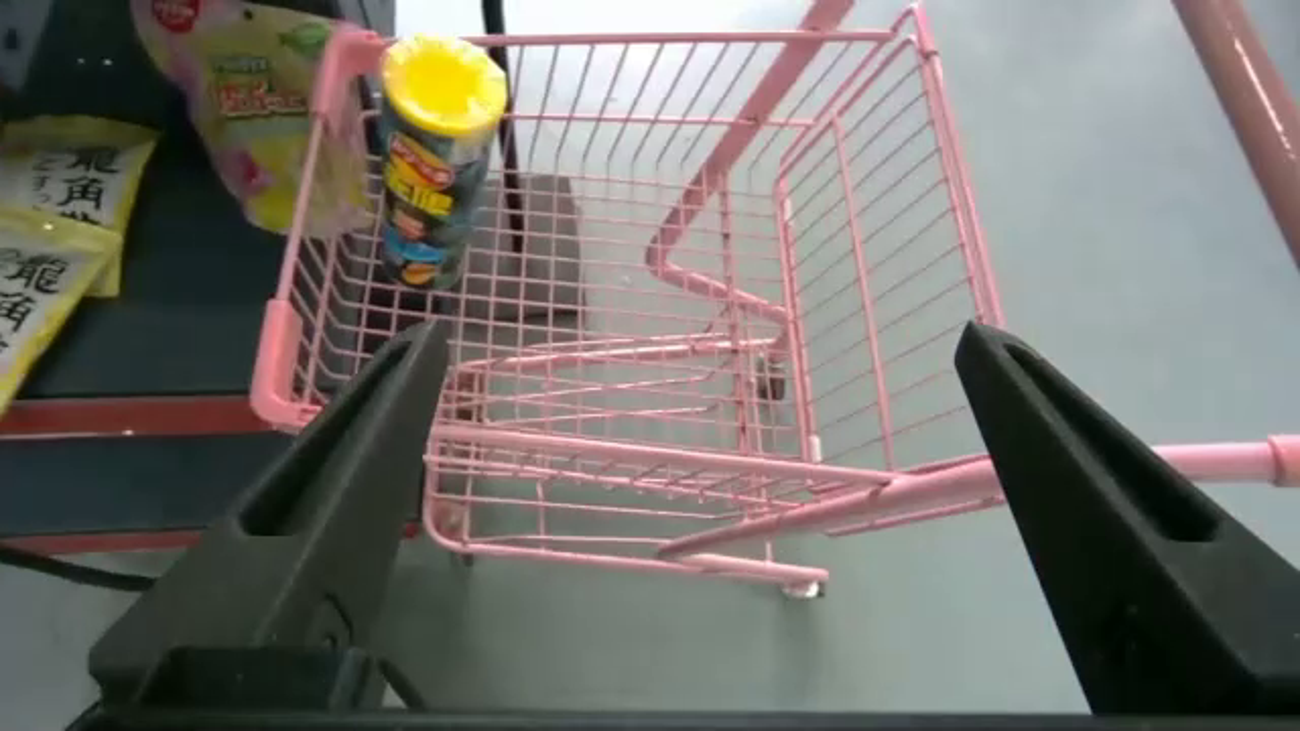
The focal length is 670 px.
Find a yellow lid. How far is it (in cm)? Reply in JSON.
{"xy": [443, 80], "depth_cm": 37.8}
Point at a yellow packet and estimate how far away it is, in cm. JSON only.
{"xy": [74, 159], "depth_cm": 62.9}
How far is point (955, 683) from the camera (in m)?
1.117
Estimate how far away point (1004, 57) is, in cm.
167.0
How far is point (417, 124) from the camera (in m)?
0.369
